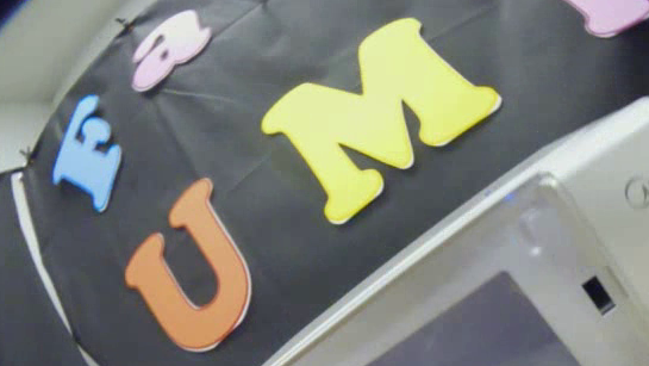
The spot at pixel <638, 352> is at a depth of 13 centimeters.
Depth-wise, of the spot at pixel <480, 126> and the spot at pixel <241, 36>, the nearer is the spot at pixel <480, 126>.
The straight-line distance between the spot at pixel <561, 244> and the spot at pixel <638, 352> is 9 centimeters.
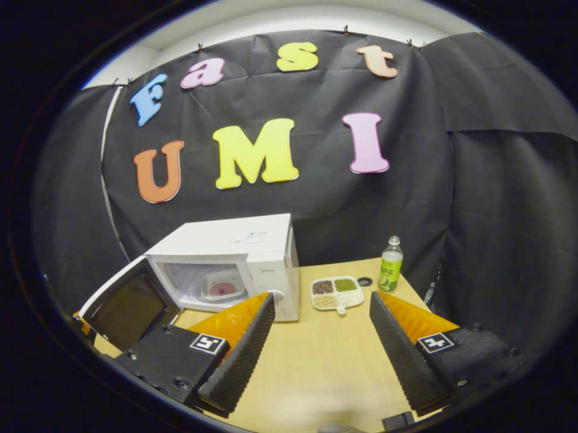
The spot at pixel <318, 184> is at a depth of 78 centimeters.
Depth-wise, of the spot at pixel <329, 154> and the spot at pixel <233, 338>, the nearer is the spot at pixel <233, 338>.
The straight-line distance between the spot at pixel <318, 184> and the spot at pixel <472, 196> is 70 centimeters.
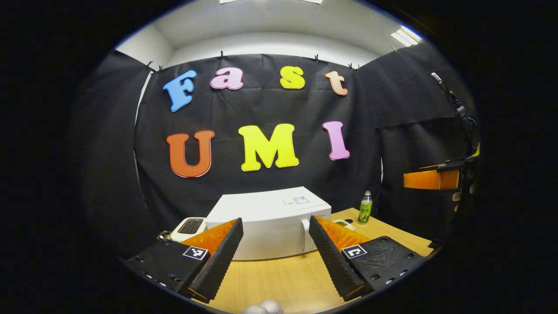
The spot at pixel <280, 139> is at a depth of 80 centimeters.
Depth-wise, of the spot at pixel <198, 244> and the spot at pixel <277, 90>, the nearer is the spot at pixel <198, 244>.
The straight-line distance between the spot at pixel <309, 155> and the spot at pixel <277, 90> is 51 centimeters.
